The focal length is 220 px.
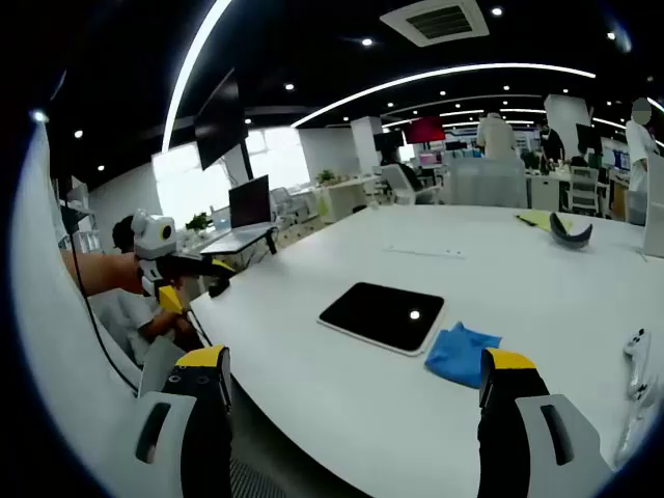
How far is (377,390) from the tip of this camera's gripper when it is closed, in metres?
0.20

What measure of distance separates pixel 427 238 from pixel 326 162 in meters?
5.95

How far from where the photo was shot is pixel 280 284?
0.65 meters

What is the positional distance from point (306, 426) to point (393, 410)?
121 mm

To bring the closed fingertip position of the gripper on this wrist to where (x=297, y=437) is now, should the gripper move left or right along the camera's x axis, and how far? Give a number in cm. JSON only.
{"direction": "left", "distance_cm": 7.8}

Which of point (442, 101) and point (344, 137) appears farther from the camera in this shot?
point (344, 137)

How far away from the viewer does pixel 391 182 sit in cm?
229.9

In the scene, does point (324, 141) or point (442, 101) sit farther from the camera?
point (324, 141)

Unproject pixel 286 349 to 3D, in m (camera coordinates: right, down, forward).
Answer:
(-0.116, 0.182, 0.388)

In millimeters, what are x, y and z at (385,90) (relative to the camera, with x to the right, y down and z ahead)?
(902, -3854, 4014)

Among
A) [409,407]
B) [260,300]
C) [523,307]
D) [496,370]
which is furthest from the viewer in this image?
[260,300]

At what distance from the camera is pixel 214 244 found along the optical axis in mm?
967

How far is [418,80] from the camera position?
346.7 cm

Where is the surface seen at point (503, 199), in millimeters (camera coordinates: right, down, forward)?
(836, -297, 925)

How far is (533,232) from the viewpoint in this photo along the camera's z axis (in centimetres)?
58.0

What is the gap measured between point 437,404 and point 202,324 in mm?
608

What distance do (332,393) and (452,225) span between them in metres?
0.76

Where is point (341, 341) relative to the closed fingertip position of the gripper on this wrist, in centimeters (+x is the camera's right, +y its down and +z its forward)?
(-2.0, 10.4, 25.6)

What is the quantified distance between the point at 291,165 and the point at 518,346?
5.87 m

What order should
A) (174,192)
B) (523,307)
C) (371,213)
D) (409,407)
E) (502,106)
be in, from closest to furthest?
1. (409,407)
2. (523,307)
3. (371,213)
4. (174,192)
5. (502,106)

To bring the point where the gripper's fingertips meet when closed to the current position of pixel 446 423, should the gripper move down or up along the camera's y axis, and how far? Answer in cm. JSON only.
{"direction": "down", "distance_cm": 15.4}

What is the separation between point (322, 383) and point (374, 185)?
16.475 ft

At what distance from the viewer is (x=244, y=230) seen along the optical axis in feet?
3.39

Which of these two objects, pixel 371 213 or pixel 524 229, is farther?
pixel 371 213

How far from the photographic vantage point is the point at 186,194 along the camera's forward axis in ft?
11.43

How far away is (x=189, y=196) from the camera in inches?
139.86

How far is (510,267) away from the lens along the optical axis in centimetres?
45.2
